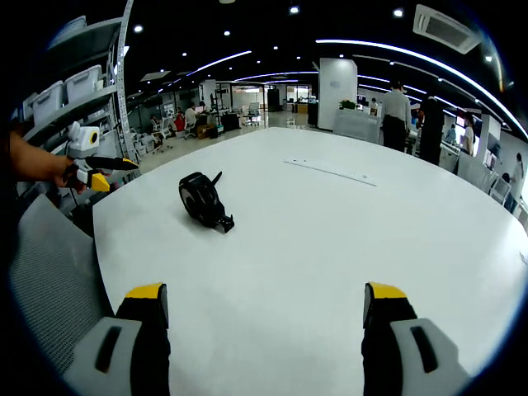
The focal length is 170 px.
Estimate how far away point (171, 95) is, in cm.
470.2
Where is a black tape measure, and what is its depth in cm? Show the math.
Position in the image: (199, 194)
Opposite edges: (197, 172), (211, 227)
Size in the image = sqrt((211 - 197)**2 + (227 - 172)**2) = 57 px
Real size ~ 10.1 cm
Depth = focal length * real size / size in the image = 170 * 10.1 / 57 = 30.1 cm
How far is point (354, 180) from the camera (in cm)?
44.9
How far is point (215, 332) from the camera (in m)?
0.15
